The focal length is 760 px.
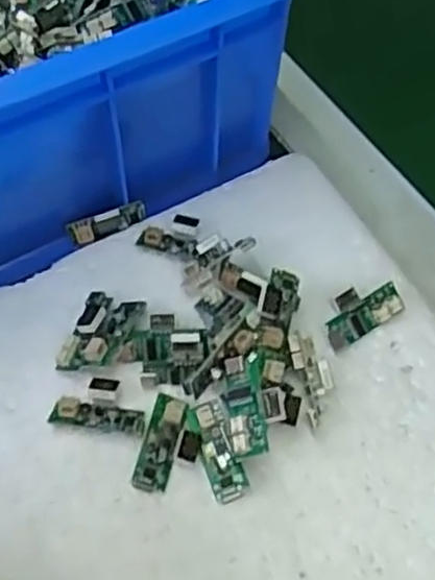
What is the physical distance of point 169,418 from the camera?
12.64 inches

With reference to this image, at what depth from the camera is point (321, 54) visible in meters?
0.661

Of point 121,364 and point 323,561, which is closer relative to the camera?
point 323,561

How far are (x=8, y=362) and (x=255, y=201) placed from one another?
0.144 m

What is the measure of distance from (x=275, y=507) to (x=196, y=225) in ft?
0.439

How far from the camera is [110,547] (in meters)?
0.302

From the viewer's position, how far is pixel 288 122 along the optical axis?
1.376 feet

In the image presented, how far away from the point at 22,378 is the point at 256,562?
12.4 centimetres

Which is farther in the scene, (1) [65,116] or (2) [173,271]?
(2) [173,271]

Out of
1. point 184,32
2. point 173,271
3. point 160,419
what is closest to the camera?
point 184,32

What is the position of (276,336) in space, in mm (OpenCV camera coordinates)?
(25, 19, 326)

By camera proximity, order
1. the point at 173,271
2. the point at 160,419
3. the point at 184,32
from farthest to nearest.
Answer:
the point at 173,271 → the point at 160,419 → the point at 184,32

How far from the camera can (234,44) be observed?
1.044 feet

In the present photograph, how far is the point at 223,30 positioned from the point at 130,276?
4.75 inches

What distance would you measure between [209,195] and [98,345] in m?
0.106

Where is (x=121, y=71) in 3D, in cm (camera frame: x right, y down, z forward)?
(-3.9, -8.9, 29.9)

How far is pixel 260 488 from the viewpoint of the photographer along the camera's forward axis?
1.018ft

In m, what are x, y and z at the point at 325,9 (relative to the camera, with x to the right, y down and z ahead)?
(0.095, -0.244, 0.641)

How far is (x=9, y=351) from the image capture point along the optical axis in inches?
13.37

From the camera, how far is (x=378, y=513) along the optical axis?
0.307m

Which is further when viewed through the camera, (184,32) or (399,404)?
(399,404)

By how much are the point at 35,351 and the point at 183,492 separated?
0.294 ft

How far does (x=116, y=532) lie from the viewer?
0.999 ft
